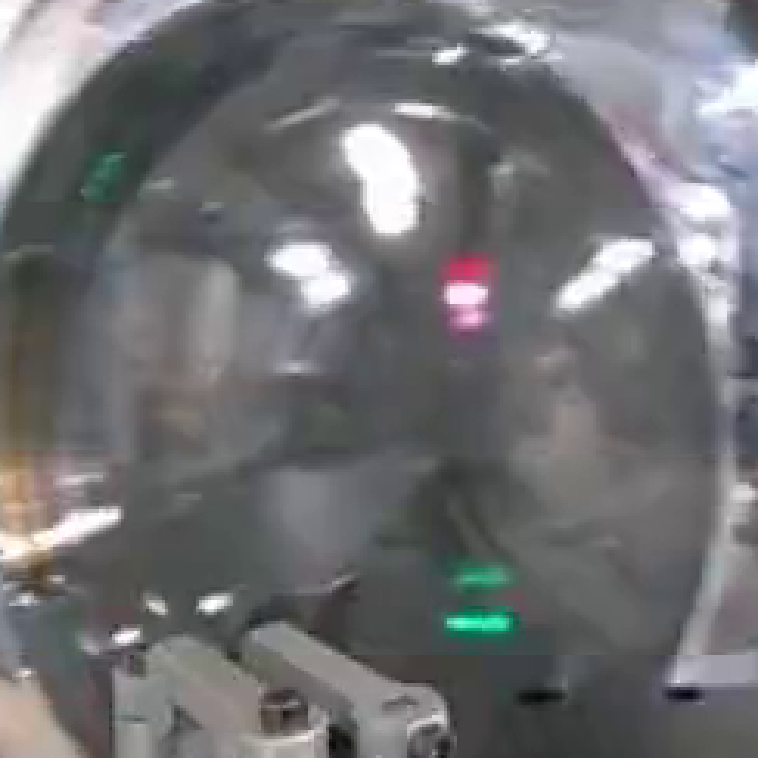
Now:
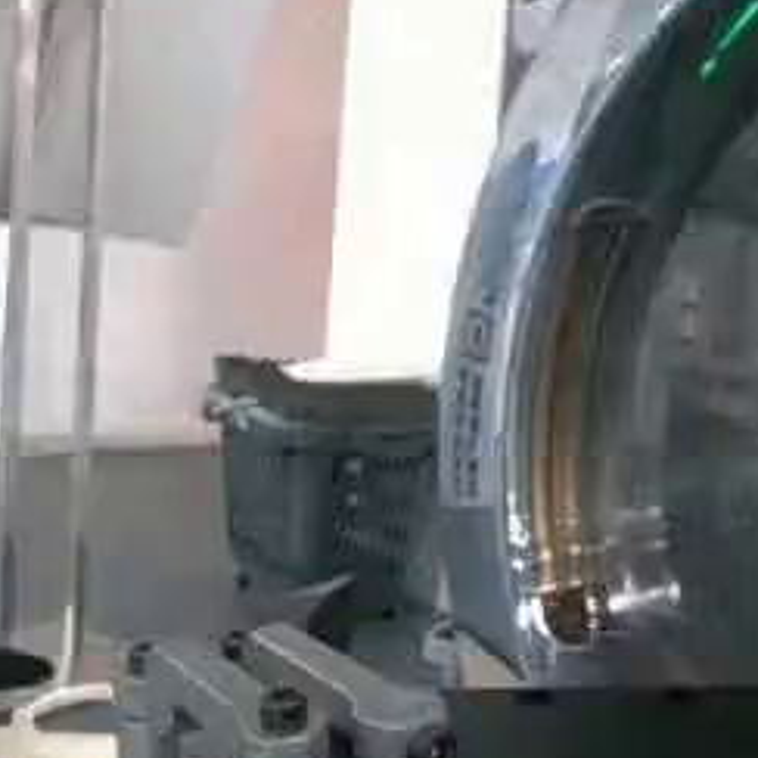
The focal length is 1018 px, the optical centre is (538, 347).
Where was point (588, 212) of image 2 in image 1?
[19, 259]
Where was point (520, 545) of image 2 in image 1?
out of view
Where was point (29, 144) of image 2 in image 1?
out of view
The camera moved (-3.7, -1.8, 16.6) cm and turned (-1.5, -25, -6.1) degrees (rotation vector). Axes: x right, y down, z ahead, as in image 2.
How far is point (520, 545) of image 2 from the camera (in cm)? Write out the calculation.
Match in image 1: out of view, so can't triangulate
Depth: about 44.0 cm
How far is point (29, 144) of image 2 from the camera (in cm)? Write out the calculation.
Match in image 1: out of view, so can't triangulate
Depth: about 139.4 cm
